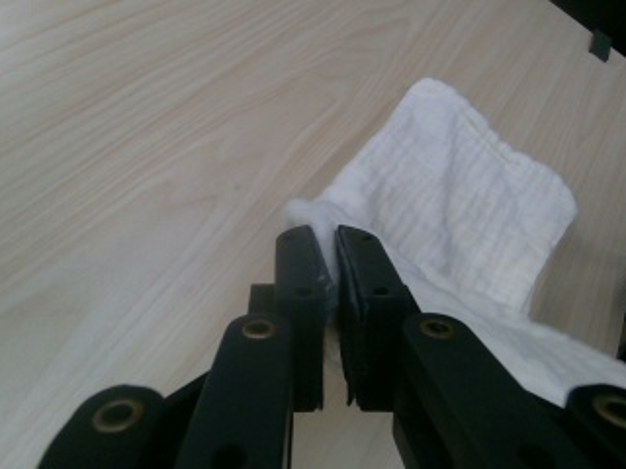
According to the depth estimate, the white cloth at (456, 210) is 10 inches from the camera.
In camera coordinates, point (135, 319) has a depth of 7 inches.
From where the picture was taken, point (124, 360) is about 7 inches away.
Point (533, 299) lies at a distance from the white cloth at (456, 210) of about 3 inches.
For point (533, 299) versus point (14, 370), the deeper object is point (533, 299).
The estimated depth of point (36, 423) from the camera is 6 inches.
